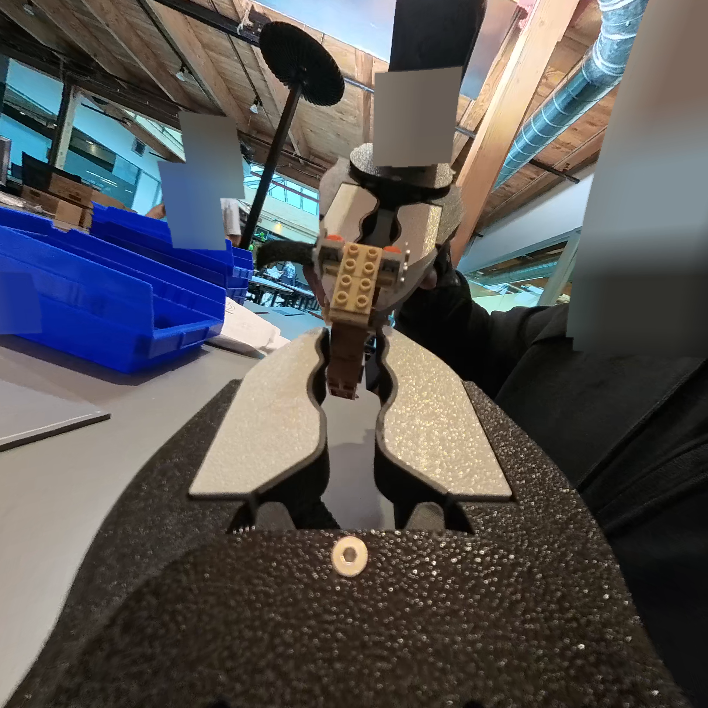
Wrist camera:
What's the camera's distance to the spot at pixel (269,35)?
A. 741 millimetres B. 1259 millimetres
B
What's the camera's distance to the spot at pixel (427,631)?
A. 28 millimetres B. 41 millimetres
B
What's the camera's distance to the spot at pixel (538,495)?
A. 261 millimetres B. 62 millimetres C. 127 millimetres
B
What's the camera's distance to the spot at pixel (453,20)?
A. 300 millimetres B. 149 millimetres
B
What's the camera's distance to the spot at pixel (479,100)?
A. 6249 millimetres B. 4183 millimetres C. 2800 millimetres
C
